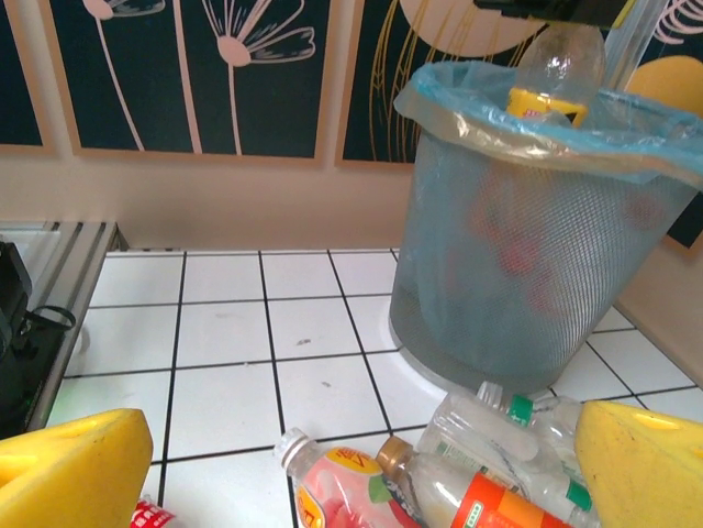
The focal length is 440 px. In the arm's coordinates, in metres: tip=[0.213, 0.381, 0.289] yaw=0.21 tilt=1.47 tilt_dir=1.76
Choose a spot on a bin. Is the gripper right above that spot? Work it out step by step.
Bin: pixel (527, 253)
Where the gripper would land: below the picture
Error right in the picture ≈ 0.147 m
Error up in the picture ≈ 0.227 m
Picture right, in the arm's axes = (cos(yaw), sin(yaw)) = (cos(0.21), sin(0.21)) = (0.978, 0.208)
Picture up, in the arm's axes = (-sin(yaw), cos(yaw)) = (-0.208, 0.978)
Move = error right × picture right + error up × picture up = 0.147 × (0.978, 0.208) + 0.227 × (-0.208, 0.978) = (0.097, 0.253) m
Target = tip + move = (0.213, 0.381) + (0.097, 0.253) = (0.310, 0.634) m
Length of the move = √(0.097² + 0.253²) = 0.271 m
Lined up (within 0.02 m)? 0.271 ≥ 0.02, so no
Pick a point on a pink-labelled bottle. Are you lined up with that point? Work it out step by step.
Pink-labelled bottle: pixel (346, 490)
Where the gripper would land: below the picture
Error right in the picture ≈ 0.028 m
Error up in the picture ≈ 0.108 m
Picture right, in the arm's axes = (cos(yaw), sin(yaw)) = (cos(0.21), sin(0.21)) = (0.978, 0.208)
Picture up, in the arm's axes = (-sin(yaw), cos(yaw)) = (-0.208, 0.978)
Move = error right × picture right + error up × picture up = 0.028 × (0.978, 0.208) + 0.108 × (-0.208, 0.978) = (0.005, 0.111) m
Target = tip + move = (0.213, 0.381) + (0.005, 0.111) = (0.218, 0.492) m
Length of the move = √(0.005² + 0.111²) = 0.111 m
Lined up (within 0.02 m)? 0.111 ≥ 0.02, so no
